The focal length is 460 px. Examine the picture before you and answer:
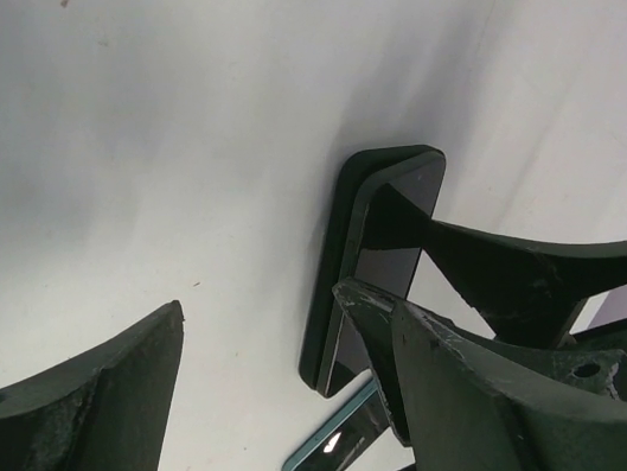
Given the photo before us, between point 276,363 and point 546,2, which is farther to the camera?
point 546,2

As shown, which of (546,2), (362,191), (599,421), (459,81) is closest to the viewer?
(599,421)

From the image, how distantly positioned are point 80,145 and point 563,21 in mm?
303

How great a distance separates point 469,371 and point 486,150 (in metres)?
0.254

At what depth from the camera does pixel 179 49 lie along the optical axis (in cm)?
15.4

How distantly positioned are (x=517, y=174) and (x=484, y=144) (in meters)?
0.067

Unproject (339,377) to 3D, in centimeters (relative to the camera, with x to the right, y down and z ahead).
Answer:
(1.6, 9.0, 28.9)

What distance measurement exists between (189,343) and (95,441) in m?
0.134

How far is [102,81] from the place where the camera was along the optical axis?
5.58 inches

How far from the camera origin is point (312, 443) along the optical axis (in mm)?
328

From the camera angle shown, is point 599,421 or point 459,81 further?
point 459,81

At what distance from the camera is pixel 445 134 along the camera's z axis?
27.5 centimetres

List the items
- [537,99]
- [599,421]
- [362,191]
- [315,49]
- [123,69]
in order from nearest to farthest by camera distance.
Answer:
[599,421] → [123,69] → [315,49] → [362,191] → [537,99]

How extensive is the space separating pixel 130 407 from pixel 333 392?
20.9 centimetres

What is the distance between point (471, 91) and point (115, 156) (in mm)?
206

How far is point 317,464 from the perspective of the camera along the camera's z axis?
338 mm

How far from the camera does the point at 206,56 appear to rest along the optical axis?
0.161 m

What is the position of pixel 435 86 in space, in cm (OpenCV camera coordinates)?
(6.4, -7.9, 25.1)

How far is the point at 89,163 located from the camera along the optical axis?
0.489ft

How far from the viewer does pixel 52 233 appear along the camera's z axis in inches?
5.91

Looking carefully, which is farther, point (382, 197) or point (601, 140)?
point (601, 140)

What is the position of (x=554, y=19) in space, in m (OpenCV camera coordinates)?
(0.149, -0.133, 0.299)

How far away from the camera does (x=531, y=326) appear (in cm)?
25.9
